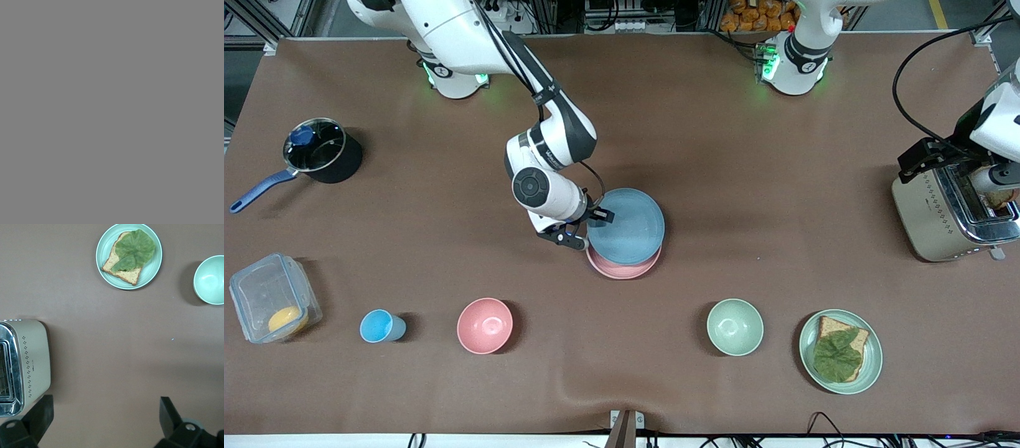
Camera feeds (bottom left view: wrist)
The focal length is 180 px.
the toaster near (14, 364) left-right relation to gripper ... left
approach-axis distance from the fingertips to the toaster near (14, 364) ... 28 cm
